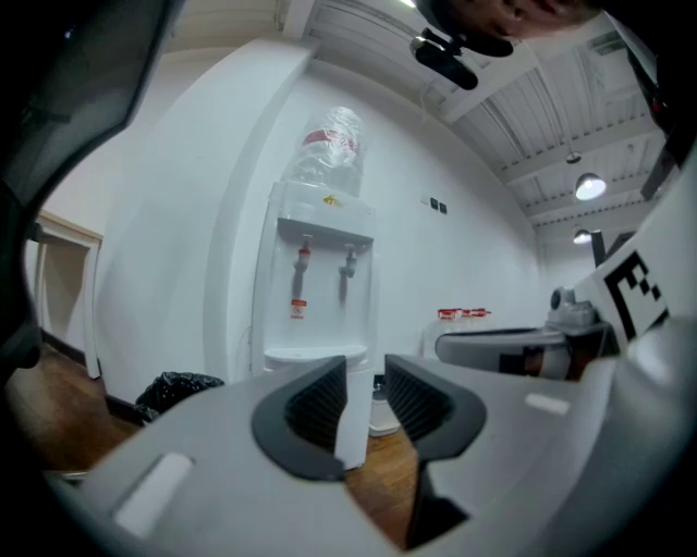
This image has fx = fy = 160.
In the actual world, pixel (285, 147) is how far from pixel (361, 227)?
79.4 centimetres
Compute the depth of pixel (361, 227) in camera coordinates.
40.9 centimetres
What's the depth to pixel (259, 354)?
28.6 centimetres
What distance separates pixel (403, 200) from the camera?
106.7 centimetres
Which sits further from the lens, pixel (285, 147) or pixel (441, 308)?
pixel (441, 308)
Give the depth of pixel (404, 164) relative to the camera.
112.8 centimetres
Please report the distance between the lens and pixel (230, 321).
59.0 centimetres
